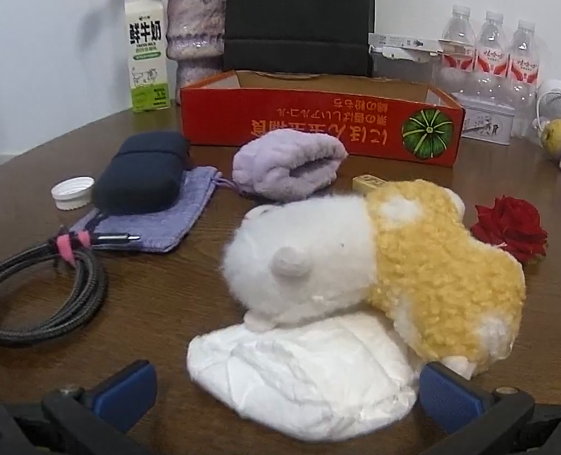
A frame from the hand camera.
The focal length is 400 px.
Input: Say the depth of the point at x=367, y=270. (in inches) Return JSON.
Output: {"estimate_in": 6.7}
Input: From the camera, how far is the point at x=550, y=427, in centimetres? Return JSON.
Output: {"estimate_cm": 6.9}
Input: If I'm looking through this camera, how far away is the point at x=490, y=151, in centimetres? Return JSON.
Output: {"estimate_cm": 52.3}
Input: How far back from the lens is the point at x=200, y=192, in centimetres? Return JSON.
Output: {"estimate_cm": 33.1}
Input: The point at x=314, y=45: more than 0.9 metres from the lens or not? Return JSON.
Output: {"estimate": false}
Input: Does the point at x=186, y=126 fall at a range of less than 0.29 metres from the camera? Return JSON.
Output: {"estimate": false}
